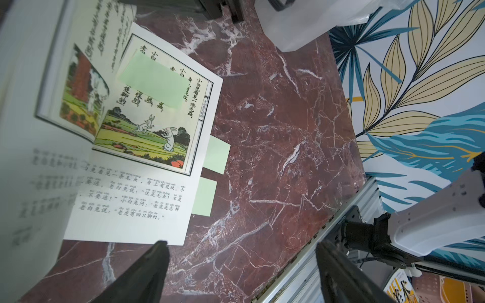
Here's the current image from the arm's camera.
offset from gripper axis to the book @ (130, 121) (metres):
left by 0.145 and up by 0.020
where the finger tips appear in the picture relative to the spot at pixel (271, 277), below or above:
above
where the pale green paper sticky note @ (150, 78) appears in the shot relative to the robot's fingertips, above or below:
above
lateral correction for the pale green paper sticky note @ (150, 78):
left
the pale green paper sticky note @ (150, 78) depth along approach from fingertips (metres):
0.197
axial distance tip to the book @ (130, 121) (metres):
0.151
